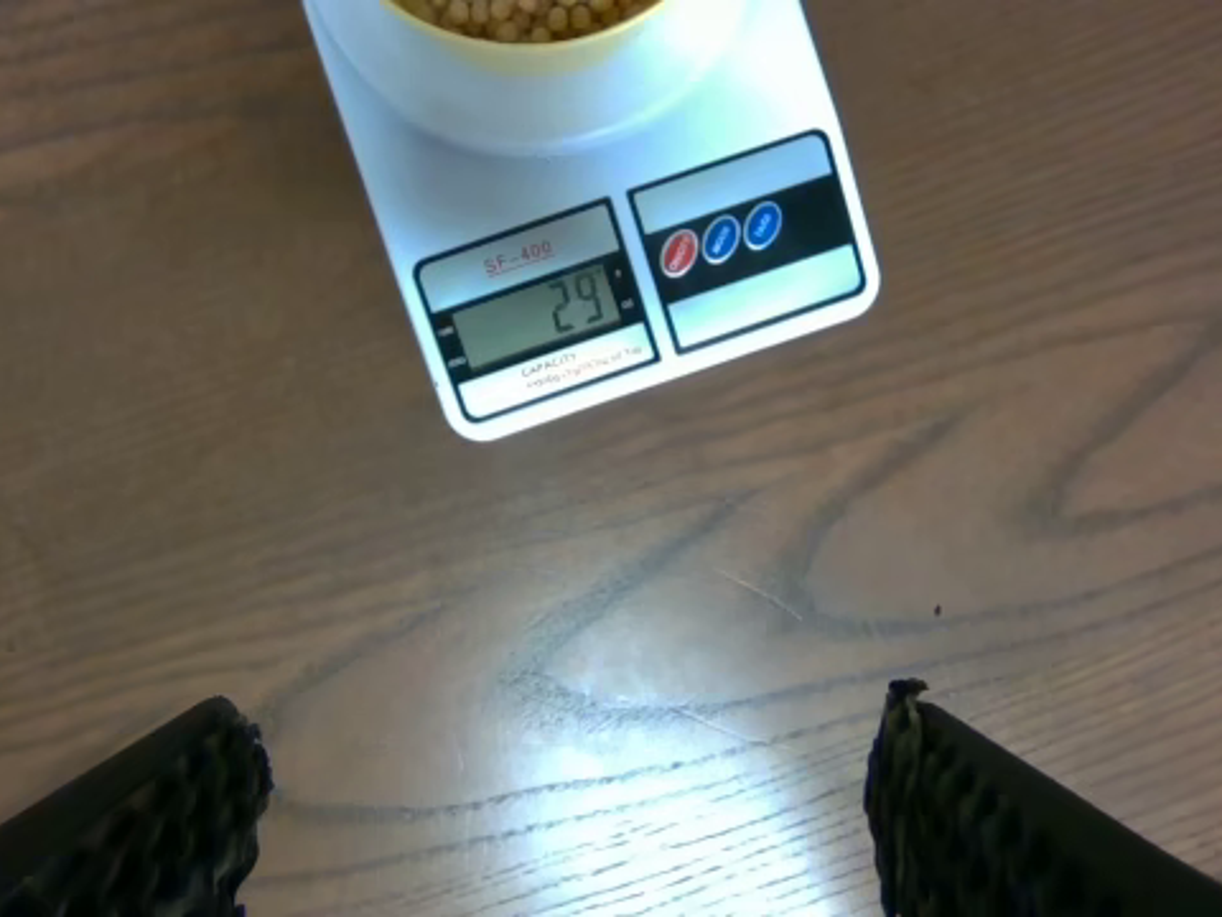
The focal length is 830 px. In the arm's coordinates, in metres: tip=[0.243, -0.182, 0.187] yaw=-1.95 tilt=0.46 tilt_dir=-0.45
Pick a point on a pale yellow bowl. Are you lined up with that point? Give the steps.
Pale yellow bowl: at (566, 54)
Spot straight below the gripper: (549, 556)
Error right in the image ≈ 0.003 m
Error up in the image ≈ 0.136 m
Image right, in the arm's axes = (cos(yaw), sin(yaw)) = (cos(-1.95), sin(-1.95)) = (-0.370, -0.929)
Image up, in the arm's axes = (-sin(yaw), cos(yaw)) = (0.929, -0.370)
Move = error right × image right + error up × image up = 0.003 × (-0.370, -0.929) + 0.136 × (0.929, -0.370) = (0.125, -0.053) m
Target = tip + move = (0.243, -0.182) + (0.125, -0.053) = (0.368, -0.235) m
Distance to move = √(0.125² + (-0.053)²) = 0.136 m
Lined up (within 0.02 m)? 0.136 ≥ 0.02, so no
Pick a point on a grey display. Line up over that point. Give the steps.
Grey display: at (558, 309)
Spot straight below the gripper: (549, 556)
Error right in the image ≈ 0.002 m
Error up in the image ≈ 0.082 m
Image right, in the arm's axes = (cos(yaw), sin(yaw)) = (cos(-1.95), sin(-1.95)) = (-0.370, -0.929)
Image up, in the arm's axes = (-sin(yaw), cos(yaw)) = (0.929, -0.370)
Move = error right × image right + error up × image up = 0.002 × (-0.370, -0.929) + 0.082 × (0.929, -0.370) = (0.075, -0.032) m
Target = tip + move = (0.243, -0.182) + (0.075, -0.032) = (0.318, -0.214) m
Distance to move = √(0.075² + (-0.032)²) = 0.082 m
Lined up to begin with (within 0.02 m)? 0.082 ≥ 0.02, so no
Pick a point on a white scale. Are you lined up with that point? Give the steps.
White scale: at (627, 243)
Spot straight below the gripper: (549, 556)
Error right in the image ≈ 0.024 m
Error up in the image ≈ 0.103 m
Image right, in the arm's axes = (cos(yaw), sin(yaw)) = (cos(-1.95), sin(-1.95)) = (-0.370, -0.929)
Image up, in the arm's axes = (-sin(yaw), cos(yaw)) = (0.929, -0.370)
Move = error right × image right + error up × image up = 0.024 × (-0.370, -0.929) + 0.103 × (0.929, -0.370) = (0.087, -0.060) m
Target = tip + move = (0.243, -0.182) + (0.087, -0.060) = (0.330, -0.242) m
Distance to move = √(0.087² + (-0.060)²) = 0.106 m
Lined up (within 0.02 m)? 0.106 ≥ 0.02, so no
